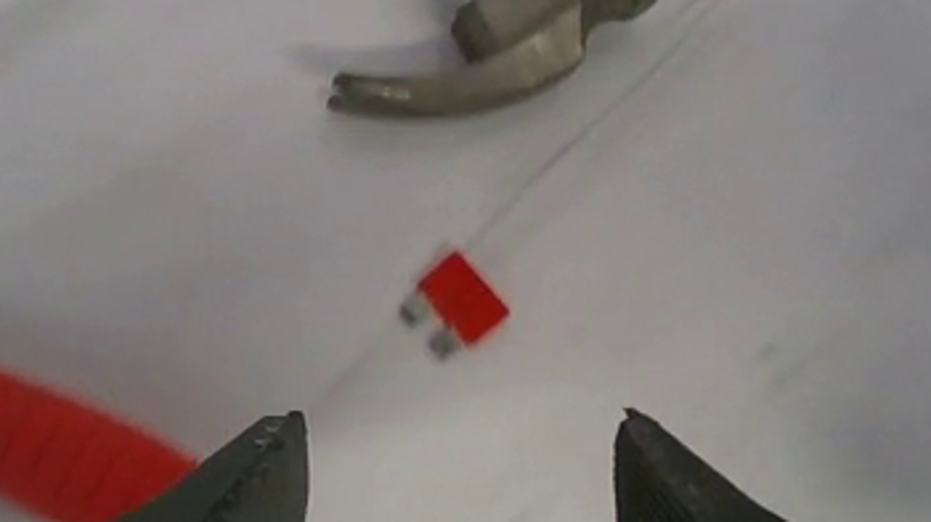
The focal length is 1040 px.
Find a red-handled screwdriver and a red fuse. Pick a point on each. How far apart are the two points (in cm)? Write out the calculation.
Red-handled screwdriver: at (67, 459), depth: about 19.0 cm
Red fuse: at (454, 298), depth: about 23.1 cm
Offset across the image: about 7.7 cm
Depth offset = 23.1 - 19.0 = 4.1 cm
Straight-line distance = sqrt(offset across the image^2 + depth offset^2) = sqrt(7.7^2 + 4.1^2) = 8.7 cm
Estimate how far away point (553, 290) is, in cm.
23.7
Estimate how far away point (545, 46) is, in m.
0.233
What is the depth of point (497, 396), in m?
0.229
